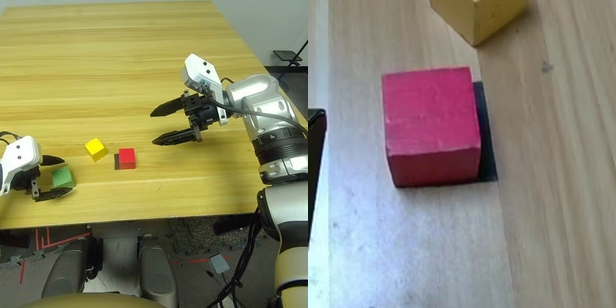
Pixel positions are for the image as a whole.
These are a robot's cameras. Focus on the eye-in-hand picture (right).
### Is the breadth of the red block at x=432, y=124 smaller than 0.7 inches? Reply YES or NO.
NO

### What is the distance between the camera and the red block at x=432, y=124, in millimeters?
227 millimeters

